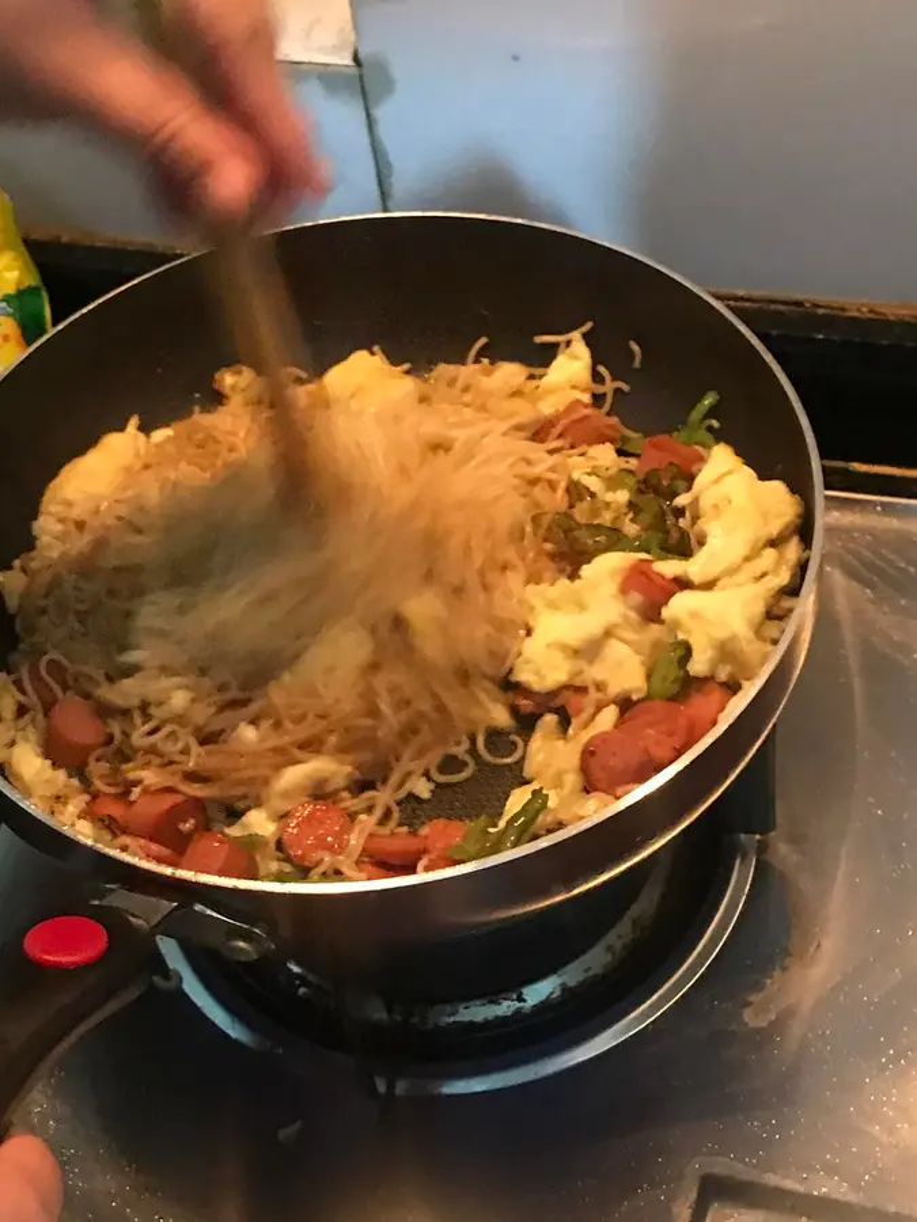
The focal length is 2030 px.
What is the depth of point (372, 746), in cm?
75.5
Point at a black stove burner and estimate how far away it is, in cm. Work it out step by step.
Location: (538, 993)
Edges: (249, 1042), (746, 891)
Apparent size = √((746 − 249)² + (1042 − 891)²) = 519 px
Real size ≈ 18.5 cm
Distance from the camera = focal length × real size / apparent size = 2030 × 18.5 / 519 = 72.4 cm
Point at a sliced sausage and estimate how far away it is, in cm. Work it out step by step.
Location: (636, 746)
Edges: (584, 780), (686, 714)
Apparent size = √((686 − 584)² + (780 − 714)²) = 121 px
Real size ≈ 4.2 cm
Distance from the camera = focal length × real size / apparent size = 2030 × 4.2 / 121 = 70.5 cm
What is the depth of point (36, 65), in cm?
68.4
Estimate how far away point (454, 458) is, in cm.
82.9
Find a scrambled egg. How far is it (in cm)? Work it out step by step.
Location: (588, 633)
Edges: (523, 684), (647, 558)
Apparent size = √((647 − 523)² + (684 − 558)²) = 177 px
Real size ≈ 6.5 cm
Distance from the camera = focal length × real size / apparent size = 2030 × 6.5 / 177 = 74.5 cm
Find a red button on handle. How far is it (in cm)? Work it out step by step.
Location: (65, 942)
Edges: (22, 945), (108, 938)
Apparent size = √((108 − 22)² + (945 − 938)²) = 86 px
Real size ≈ 2.7 cm
Distance from the camera = focal length × real size / apparent size = 2030 × 2.7 / 86 = 63.7 cm
